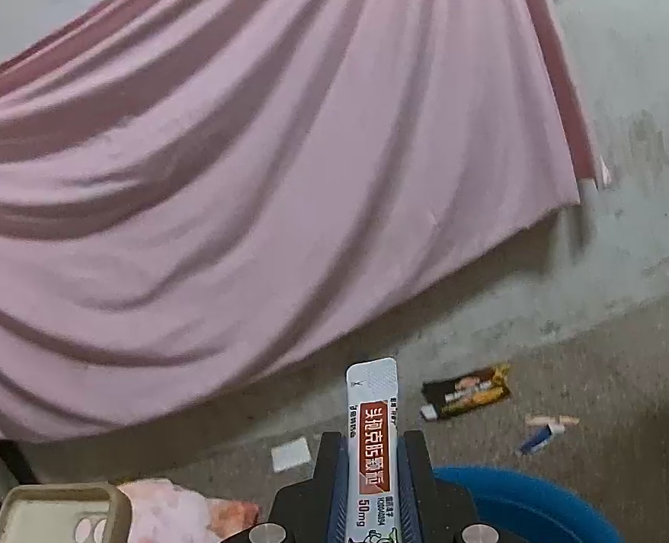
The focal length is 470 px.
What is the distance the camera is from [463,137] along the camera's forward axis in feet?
3.122

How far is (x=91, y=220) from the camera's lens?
98.3 centimetres

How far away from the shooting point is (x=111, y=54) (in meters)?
0.881

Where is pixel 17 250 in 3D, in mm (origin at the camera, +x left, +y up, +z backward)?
(788, 76, -971)

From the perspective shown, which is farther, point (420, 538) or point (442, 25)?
point (442, 25)

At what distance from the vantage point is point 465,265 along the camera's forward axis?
1.031 metres

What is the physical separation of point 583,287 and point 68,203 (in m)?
1.312

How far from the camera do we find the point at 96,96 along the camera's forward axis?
904 mm

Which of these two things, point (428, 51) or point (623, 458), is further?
point (428, 51)

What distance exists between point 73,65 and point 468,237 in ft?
3.237

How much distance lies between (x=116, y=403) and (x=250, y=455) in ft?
1.258

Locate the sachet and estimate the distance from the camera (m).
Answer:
(371, 464), 0.112 m

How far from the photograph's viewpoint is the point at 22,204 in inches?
36.91

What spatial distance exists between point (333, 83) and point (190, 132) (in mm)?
318

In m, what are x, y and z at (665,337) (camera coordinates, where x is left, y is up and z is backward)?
(-0.872, -0.153, -1.005)

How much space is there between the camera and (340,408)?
120.0 centimetres

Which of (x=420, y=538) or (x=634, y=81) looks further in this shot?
(x=634, y=81)

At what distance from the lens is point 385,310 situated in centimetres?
104.3
